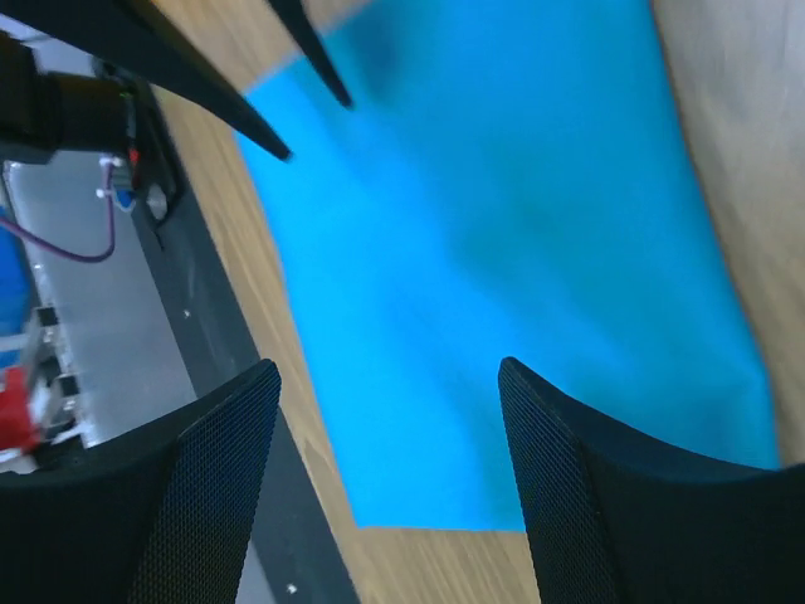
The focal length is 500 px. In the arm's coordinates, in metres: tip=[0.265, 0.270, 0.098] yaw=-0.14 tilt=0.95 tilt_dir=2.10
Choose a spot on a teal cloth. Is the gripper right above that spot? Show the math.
Teal cloth: at (501, 206)
Going straight down, the gripper lands at: (511, 327)
Offset right in the picture ≈ -0.006 m
Offset up in the picture ≈ 0.048 m
Picture right, in the arm's axes = (cos(yaw), sin(yaw)) = (cos(-0.14), sin(-0.14)) = (0.990, -0.140)
Picture up, in the arm's axes = (-sin(yaw), cos(yaw)) = (0.140, 0.990)
Move = offset right · picture right + offset up · picture up = -0.006 · (0.990, -0.140) + 0.048 · (0.140, 0.990) = (0.001, 0.048) m
Target = tip + move = (0.265, 0.270) + (0.001, 0.048) = (0.266, 0.318) m
Length of the move = √(0.001² + 0.048²) = 0.048 m
Lined up (within 0.02 m)? 0.048 ≥ 0.02, so no
